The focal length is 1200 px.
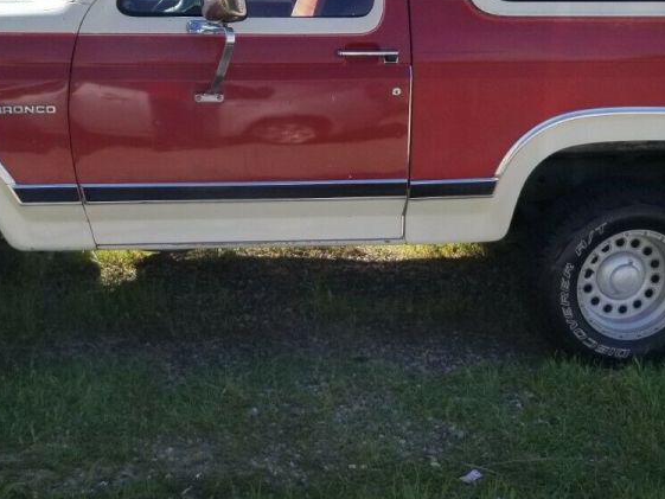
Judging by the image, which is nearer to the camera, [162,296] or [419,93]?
[419,93]

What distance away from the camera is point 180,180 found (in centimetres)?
467

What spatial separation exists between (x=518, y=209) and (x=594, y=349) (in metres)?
0.72

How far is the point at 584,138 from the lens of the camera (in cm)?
480

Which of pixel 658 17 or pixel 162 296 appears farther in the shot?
pixel 162 296

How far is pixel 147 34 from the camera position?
14.8 ft

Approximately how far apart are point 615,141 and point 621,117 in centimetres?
12

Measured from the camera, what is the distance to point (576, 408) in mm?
4794

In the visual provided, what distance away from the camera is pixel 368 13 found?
4654mm

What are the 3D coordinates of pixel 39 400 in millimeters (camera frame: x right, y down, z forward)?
(-1150, 590, 4719)

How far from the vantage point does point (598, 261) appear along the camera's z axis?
5.14m

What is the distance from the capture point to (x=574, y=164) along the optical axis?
17.1ft

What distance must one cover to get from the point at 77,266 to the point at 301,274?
118 centimetres

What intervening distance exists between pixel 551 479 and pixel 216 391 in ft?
4.51

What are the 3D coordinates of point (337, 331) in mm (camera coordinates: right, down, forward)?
(21, 379, 5618)

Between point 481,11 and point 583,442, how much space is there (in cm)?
170

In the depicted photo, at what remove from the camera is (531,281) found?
16.8ft

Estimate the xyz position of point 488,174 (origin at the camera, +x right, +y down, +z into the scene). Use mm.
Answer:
(625, -300, 4815)

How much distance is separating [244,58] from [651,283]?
2.04 m

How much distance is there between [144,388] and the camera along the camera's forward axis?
16.0 ft
